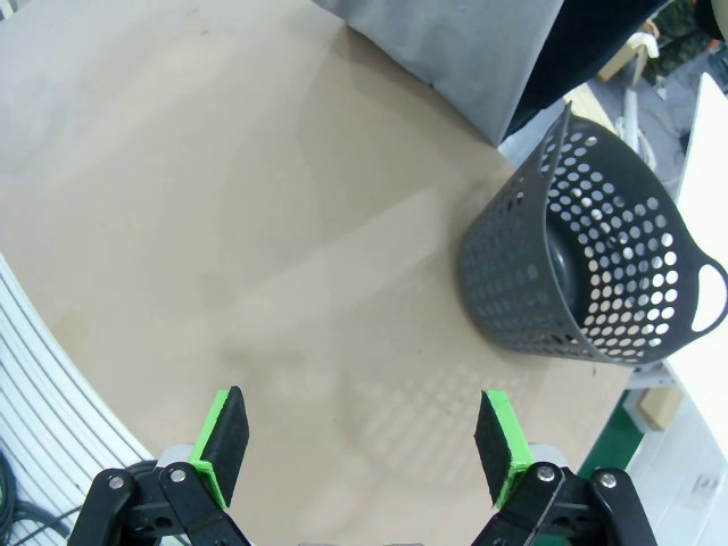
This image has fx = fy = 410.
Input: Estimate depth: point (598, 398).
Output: About 52 centimeters.
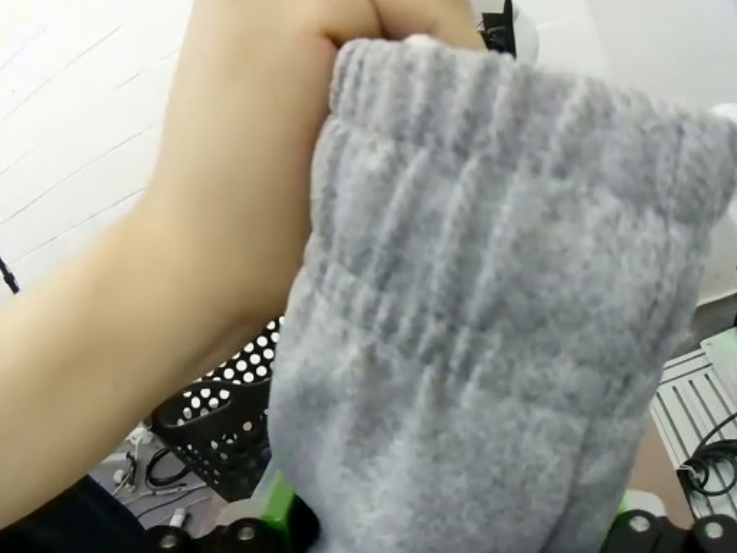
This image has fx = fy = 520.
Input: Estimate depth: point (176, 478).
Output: About 203 centimeters.
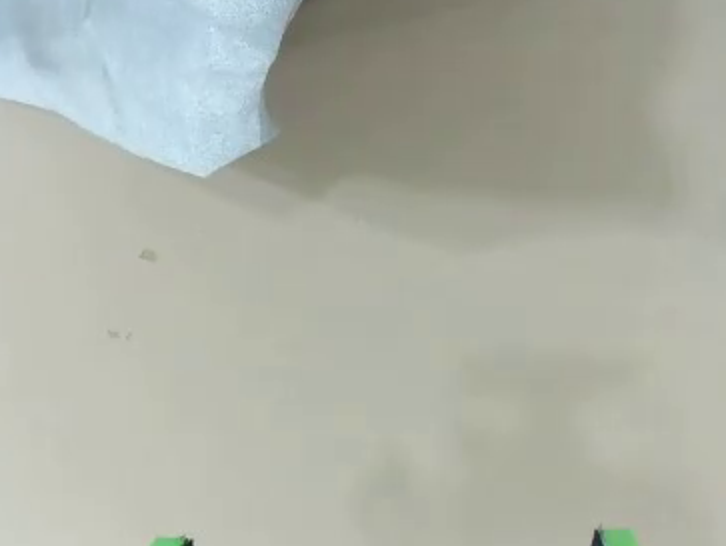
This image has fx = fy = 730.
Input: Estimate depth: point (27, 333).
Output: About 48 centimeters.
